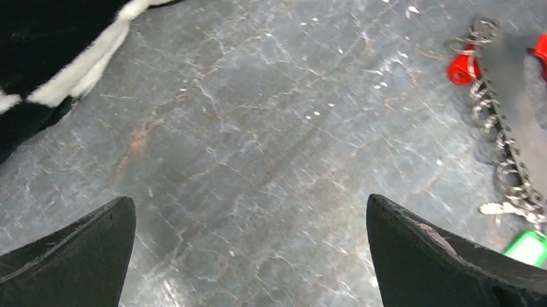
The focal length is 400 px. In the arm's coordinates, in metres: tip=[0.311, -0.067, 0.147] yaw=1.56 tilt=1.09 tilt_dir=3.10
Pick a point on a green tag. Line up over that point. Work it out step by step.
Green tag: at (529, 250)
Going straight down, the gripper lands at: (237, 220)
Error right in the picture: about 0.221 m
Error up in the picture: about -0.024 m
Picture right, in the arm's axes = (cos(yaw), sin(yaw)) = (cos(1.56), sin(1.56)) = (0.011, 1.000)
Picture up, in the arm's axes = (-sin(yaw), cos(yaw)) = (-1.000, 0.011)
Move = error right * picture right + error up * picture up = 0.221 * (0.011, 1.000) + (-0.024) * (-1.000, 0.011) = (0.026, 0.221) m
New position = tip + move = (0.311, -0.067) + (0.026, 0.221) = (0.337, 0.154) m
Distance to move = sqrt(0.026^2 + 0.221^2) = 0.223 m
Lined up already (within 0.02 m)? 0.223 >= 0.02, so no
